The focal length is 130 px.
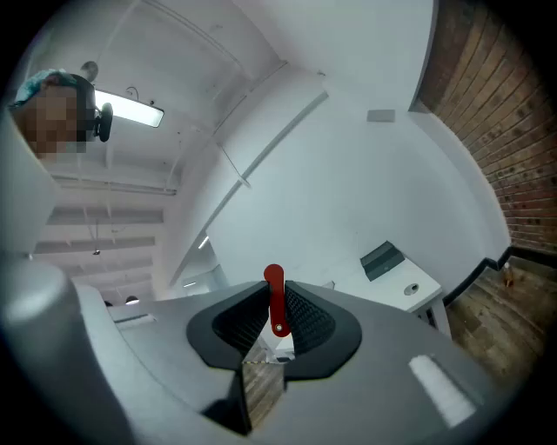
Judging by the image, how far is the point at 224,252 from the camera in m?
1.61

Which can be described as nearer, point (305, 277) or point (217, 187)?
point (305, 277)

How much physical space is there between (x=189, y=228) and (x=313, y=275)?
210.2 centimetres

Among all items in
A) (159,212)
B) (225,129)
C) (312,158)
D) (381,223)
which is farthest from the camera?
(159,212)

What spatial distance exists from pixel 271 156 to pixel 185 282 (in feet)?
17.94

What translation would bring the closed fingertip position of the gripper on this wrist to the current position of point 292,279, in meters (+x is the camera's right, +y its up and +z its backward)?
(0.133, -0.507, -1.033)

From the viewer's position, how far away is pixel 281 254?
1197 mm

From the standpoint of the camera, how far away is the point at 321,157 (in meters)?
1.01

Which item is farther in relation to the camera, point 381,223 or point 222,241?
point 222,241

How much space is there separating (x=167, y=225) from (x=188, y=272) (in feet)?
7.03

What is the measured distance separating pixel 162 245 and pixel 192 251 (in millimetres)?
2038

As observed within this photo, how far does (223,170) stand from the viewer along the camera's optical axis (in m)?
1.53

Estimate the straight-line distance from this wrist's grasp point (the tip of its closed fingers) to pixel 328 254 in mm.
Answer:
995

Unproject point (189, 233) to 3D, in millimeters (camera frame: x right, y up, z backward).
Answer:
(-1558, -256, -2011)

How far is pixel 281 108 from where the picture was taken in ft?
3.67

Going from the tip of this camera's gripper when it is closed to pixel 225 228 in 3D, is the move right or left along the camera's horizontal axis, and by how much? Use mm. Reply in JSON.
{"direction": "left", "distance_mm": 667}

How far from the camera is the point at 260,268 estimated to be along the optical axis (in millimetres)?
1320

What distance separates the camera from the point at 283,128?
43.78 inches

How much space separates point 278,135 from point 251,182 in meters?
0.57

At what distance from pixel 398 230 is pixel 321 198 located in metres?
0.62

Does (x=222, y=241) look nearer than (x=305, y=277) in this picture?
No

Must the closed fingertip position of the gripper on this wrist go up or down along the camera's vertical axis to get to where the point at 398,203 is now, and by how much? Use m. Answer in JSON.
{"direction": "up", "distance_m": 0.158}

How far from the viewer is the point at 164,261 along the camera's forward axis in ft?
9.82

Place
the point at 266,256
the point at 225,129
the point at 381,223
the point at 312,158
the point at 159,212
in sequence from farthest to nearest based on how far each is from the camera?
the point at 159,212, the point at 225,129, the point at 266,256, the point at 312,158, the point at 381,223

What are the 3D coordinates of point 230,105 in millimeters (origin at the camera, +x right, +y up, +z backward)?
(-697, 1614, -1460)

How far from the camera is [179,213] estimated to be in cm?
223.4

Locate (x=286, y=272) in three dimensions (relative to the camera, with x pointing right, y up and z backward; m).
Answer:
(0.070, -0.502, -1.169)
